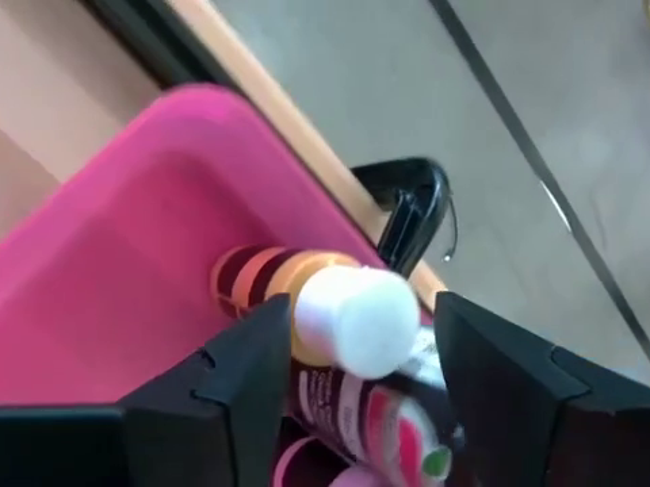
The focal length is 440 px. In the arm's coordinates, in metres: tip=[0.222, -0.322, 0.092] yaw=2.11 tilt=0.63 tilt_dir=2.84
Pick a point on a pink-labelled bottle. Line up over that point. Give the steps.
Pink-labelled bottle: pixel (362, 413)
Going straight down, the gripper lands at: (374, 314)
Gap right in the picture ≈ 0.010 m (as if seen from straight overhead; perspective puts the point's pixel left of the landing spot)
Gap up in the picture ≈ -0.033 m
Picture right, in the arm's axes = (cos(yaw), sin(yaw)) = (cos(2.11), sin(2.11)) = (-0.513, 0.858)
Picture up, in the arm's axes = (-sin(yaw), cos(yaw)) = (-0.858, -0.513)
Move = gap right × picture right + gap up × picture up = 0.010 × (-0.513, 0.858) + (-0.033) × (-0.858, -0.513) = (0.023, 0.026) m
New position = tip + move = (0.222, -0.322) + (0.023, 0.026) = (0.245, -0.296) m
Length of the move = √(0.023² + 0.026²) = 0.035 m
Lined up already (within 0.02 m)? 0.035 ≥ 0.02, so no
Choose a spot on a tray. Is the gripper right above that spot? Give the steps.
Tray: pixel (104, 271)
Going straight down, the gripper lands at: (374, 314)
Gap right in the picture ≈ -0.059 m
Gap up in the picture ≈ 0.009 m
Picture right, in the arm's axes = (cos(yaw), sin(yaw)) = (cos(2.11), sin(2.11)) = (-0.513, 0.858)
Picture up, in the arm's axes = (-sin(yaw), cos(yaw)) = (-0.858, -0.513)
Move = gap right × picture right + gap up × picture up = -0.059 × (-0.513, 0.858) + 0.009 × (-0.858, -0.513) = (0.023, -0.055) m
New position = tip + move = (0.222, -0.322) + (0.023, -0.055) = (0.245, -0.377) m
Length of the move = √(0.023² + (-0.055)²) = 0.060 m
Lined up (within 0.02 m)? 0.060 ≥ 0.02, so no
